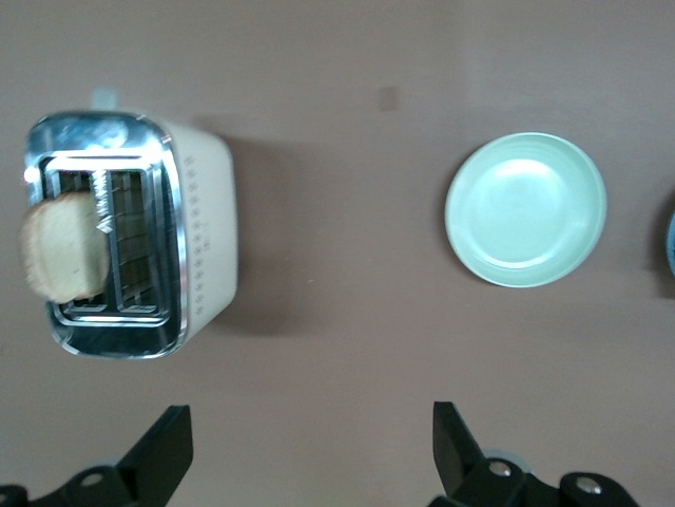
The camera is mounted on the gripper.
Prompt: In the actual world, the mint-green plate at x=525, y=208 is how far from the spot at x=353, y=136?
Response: 25 cm

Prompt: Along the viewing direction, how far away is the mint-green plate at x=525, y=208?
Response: 54 cm

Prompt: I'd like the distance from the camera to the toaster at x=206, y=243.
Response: 45 cm

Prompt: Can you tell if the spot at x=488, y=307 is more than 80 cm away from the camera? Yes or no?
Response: no

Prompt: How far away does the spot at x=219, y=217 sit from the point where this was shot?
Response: 49 cm

